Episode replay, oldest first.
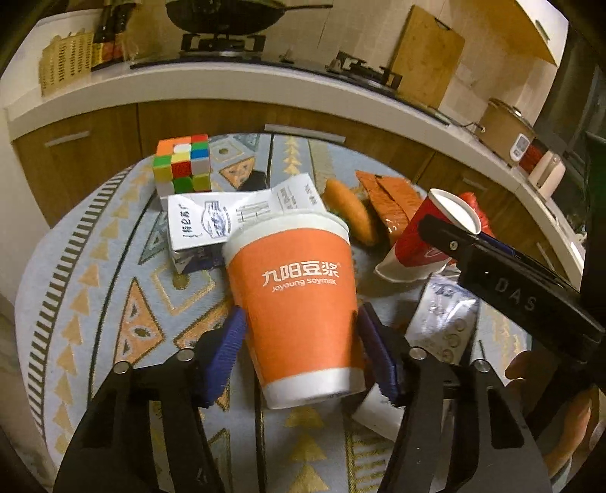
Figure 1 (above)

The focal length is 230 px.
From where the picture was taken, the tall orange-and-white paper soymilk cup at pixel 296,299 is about 12cm away.
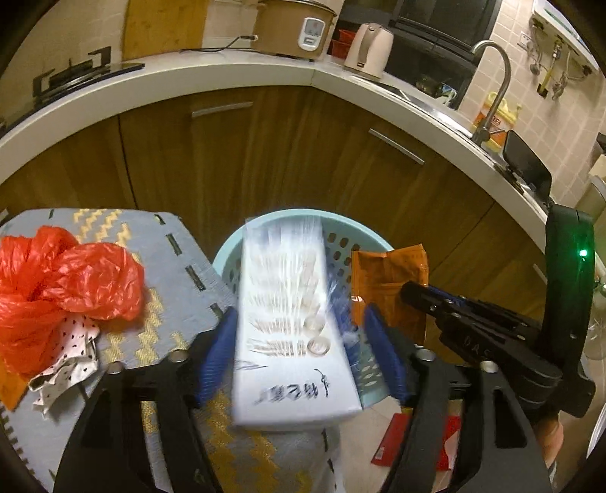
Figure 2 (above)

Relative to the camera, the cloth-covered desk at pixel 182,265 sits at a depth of 17cm.
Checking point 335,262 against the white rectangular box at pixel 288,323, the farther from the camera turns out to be point 335,262.
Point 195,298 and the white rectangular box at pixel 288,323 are 9cm apart.
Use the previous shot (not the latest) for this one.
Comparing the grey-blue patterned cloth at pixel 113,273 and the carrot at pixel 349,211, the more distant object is the carrot.
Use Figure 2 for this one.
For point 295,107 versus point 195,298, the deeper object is point 295,107.
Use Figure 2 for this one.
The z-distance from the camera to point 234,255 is 28cm.
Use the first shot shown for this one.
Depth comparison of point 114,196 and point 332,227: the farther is point 114,196.
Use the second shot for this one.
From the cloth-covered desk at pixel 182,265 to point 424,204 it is 50cm.
